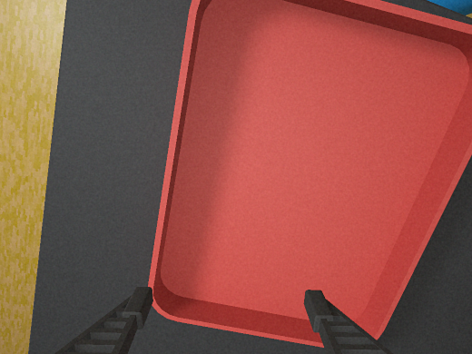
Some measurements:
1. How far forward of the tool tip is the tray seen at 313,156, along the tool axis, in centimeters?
About 18.9 cm.
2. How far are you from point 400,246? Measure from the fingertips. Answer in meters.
I estimate 0.262 m.
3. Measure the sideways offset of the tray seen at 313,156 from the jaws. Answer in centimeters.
From here, 8.1 cm to the right.
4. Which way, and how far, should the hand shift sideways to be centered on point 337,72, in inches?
3.7 in to the right to line up with point 337,72.
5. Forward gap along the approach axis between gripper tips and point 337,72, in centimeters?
18.9 cm more.
